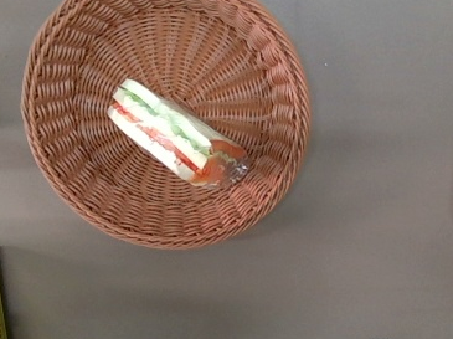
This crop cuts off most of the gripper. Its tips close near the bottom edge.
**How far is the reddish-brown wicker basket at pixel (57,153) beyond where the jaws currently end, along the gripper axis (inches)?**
14.3 in in the pointing direction.

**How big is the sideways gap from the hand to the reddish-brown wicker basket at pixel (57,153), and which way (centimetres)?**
Best guess: 20.5 cm left.

